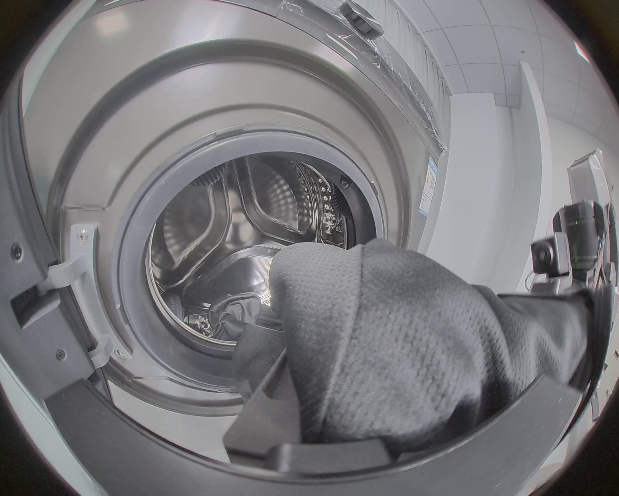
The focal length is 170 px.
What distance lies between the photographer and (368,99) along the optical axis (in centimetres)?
13.7

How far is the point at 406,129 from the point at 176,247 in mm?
495

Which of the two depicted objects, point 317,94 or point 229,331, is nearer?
point 317,94

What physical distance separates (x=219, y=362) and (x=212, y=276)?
25.5 centimetres

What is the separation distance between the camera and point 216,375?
6.41 inches

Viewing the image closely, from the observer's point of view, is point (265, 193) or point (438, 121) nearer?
point (438, 121)

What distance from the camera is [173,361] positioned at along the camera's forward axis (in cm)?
12.1

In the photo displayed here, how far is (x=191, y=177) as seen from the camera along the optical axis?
0.091 meters

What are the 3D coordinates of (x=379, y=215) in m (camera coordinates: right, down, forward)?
(0.091, -0.043, 0.208)

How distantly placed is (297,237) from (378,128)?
38.4cm

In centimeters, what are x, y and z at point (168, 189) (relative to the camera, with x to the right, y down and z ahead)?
(-9.1, -3.8, 8.5)

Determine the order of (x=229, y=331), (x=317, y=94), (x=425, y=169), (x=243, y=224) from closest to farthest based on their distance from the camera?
(x=317, y=94)
(x=425, y=169)
(x=229, y=331)
(x=243, y=224)

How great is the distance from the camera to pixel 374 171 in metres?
0.189

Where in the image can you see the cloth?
(418, 342)

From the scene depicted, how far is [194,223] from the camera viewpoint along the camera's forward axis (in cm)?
33.8

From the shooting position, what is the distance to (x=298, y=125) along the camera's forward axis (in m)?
0.124

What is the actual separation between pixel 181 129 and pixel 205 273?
0.381 metres

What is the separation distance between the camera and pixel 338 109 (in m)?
0.136
